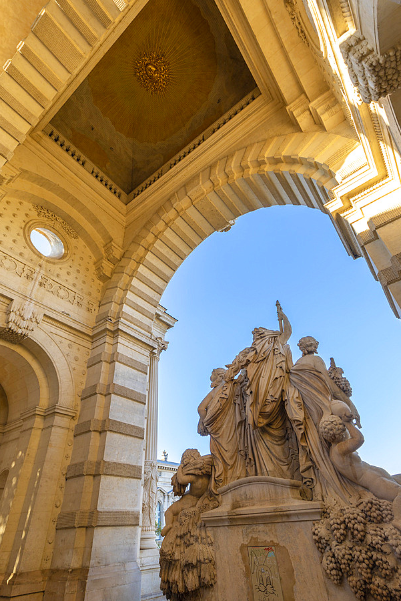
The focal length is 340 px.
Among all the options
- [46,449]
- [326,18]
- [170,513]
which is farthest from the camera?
[46,449]

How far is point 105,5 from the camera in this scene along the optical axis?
3.94 meters

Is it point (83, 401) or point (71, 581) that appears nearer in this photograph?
point (71, 581)

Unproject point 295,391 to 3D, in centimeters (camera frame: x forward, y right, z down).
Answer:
(469, 133, 127)

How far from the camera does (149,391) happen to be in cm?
943

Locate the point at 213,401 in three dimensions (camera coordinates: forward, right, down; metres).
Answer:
(5.48, 0.21, 1.66)

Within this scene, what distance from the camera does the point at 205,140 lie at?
9268 mm

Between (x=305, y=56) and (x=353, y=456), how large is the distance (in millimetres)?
7046

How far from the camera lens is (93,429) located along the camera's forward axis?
665 centimetres

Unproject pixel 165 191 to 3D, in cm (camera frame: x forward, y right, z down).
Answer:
(960, -101, -308)

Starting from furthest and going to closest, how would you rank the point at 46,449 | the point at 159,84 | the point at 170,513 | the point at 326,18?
the point at 159,84 > the point at 46,449 > the point at 170,513 > the point at 326,18

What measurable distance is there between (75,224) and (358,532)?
343 inches

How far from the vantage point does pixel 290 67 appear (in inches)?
272

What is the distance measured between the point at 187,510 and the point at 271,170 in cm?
661

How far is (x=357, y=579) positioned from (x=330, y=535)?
1.34 ft

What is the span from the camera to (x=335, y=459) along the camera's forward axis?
391 centimetres

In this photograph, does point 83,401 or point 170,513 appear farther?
point 83,401

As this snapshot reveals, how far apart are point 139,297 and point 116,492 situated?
4.40 metres

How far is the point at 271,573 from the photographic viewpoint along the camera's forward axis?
12.3ft

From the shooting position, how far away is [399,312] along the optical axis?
4584 millimetres

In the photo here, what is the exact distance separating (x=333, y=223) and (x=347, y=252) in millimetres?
1004

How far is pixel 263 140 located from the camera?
306 inches

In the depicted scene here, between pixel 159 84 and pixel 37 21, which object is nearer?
pixel 37 21
